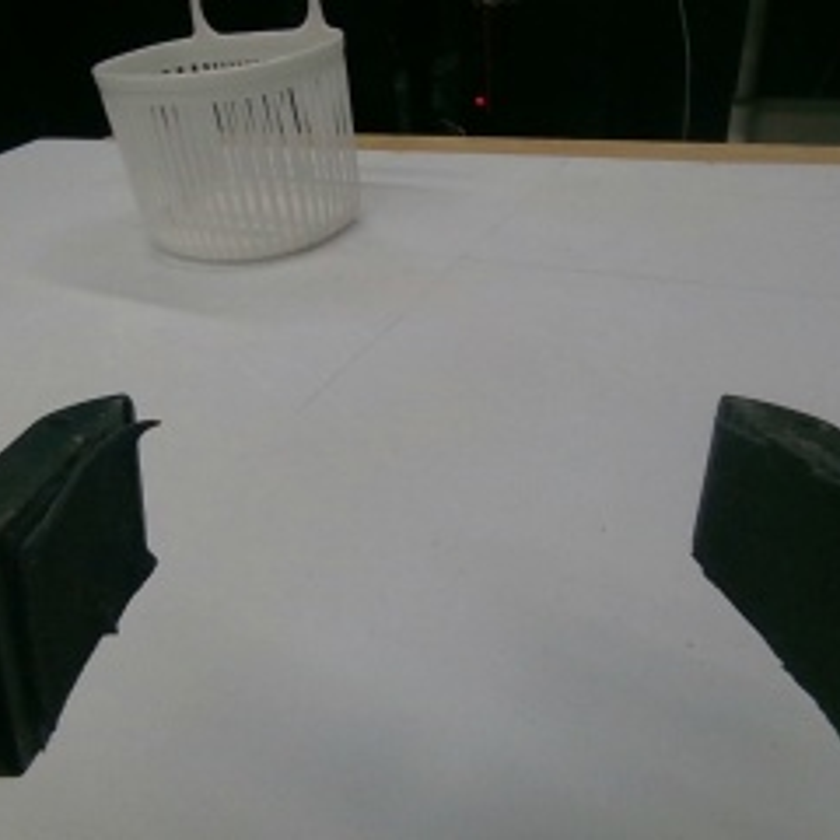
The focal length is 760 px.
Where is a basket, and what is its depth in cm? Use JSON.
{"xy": [229, 103], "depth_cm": 33.9}
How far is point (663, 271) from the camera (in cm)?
32.1
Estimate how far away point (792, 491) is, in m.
0.082
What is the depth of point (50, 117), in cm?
145.4
